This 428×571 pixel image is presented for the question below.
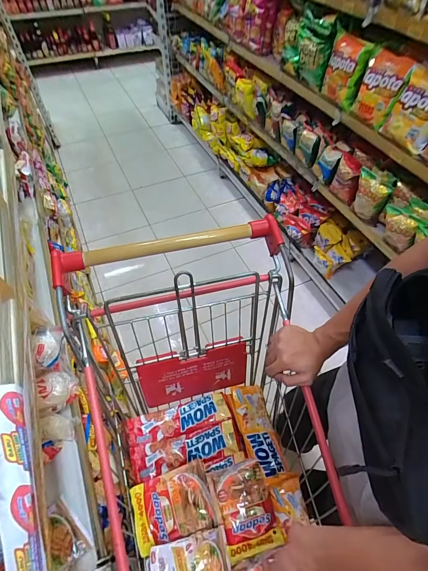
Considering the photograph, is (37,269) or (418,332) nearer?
(418,332)

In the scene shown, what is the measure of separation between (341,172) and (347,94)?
270mm

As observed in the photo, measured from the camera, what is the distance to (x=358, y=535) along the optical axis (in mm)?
393

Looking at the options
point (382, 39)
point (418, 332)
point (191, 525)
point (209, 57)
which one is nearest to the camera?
point (418, 332)

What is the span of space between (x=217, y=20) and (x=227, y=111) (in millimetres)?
499

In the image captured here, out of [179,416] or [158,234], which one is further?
[158,234]

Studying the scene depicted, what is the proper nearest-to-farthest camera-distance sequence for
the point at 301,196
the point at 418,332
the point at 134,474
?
the point at 418,332 → the point at 134,474 → the point at 301,196

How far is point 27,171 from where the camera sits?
1.041 meters

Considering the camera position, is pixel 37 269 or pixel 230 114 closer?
pixel 37 269

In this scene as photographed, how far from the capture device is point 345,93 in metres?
1.135

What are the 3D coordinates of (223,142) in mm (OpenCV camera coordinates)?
(70, -1043, 2258)

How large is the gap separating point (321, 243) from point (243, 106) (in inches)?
33.53

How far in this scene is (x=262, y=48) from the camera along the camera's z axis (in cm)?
155.0

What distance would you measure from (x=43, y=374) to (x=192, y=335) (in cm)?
30.9

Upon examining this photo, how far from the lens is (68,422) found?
61.5 centimetres

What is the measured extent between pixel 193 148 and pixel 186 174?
1.302 ft

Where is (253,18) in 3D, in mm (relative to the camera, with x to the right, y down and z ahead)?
(186, -1252, 1452)

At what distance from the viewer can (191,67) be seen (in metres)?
2.425

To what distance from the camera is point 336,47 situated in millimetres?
1110

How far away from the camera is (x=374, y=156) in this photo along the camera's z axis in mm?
1230

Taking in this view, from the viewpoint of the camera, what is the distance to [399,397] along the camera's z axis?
0.281 metres

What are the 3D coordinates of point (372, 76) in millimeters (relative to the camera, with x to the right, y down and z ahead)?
(530, -696, 1035)

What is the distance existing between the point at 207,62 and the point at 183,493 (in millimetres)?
2303
